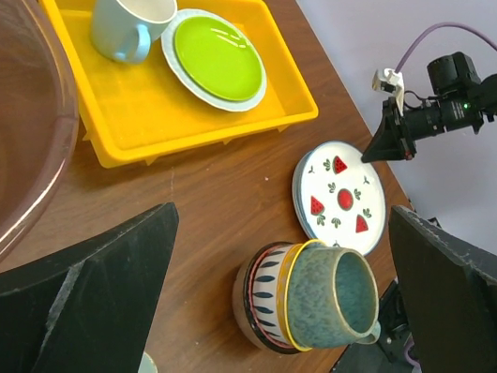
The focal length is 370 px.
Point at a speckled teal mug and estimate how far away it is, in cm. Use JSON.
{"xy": [331, 289], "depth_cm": 36.1}
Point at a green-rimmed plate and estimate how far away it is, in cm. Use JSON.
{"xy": [217, 56], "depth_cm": 56.8}
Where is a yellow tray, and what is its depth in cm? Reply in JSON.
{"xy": [140, 115], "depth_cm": 47.4}
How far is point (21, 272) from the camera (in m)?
0.080
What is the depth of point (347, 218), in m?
0.645
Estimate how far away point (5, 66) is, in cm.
31.9
